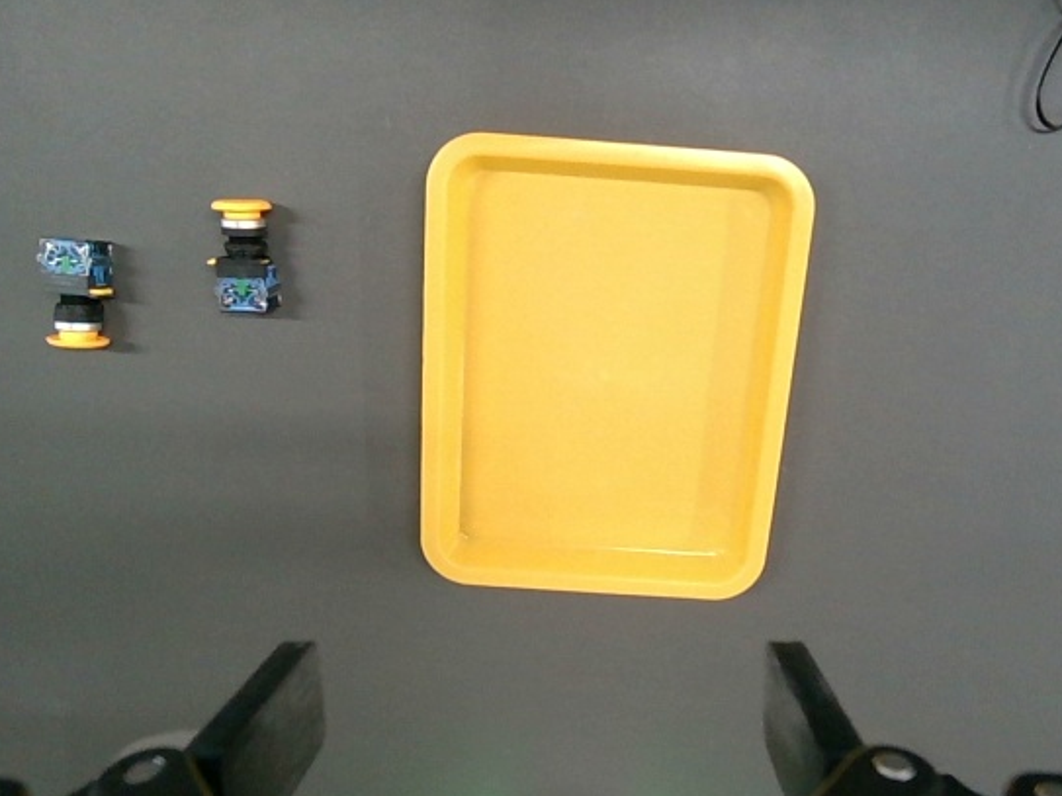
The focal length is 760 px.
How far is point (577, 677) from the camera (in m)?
0.64
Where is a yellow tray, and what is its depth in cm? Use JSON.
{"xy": [613, 392], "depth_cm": 57.7}
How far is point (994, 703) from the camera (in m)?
0.64
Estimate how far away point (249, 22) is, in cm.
51.8
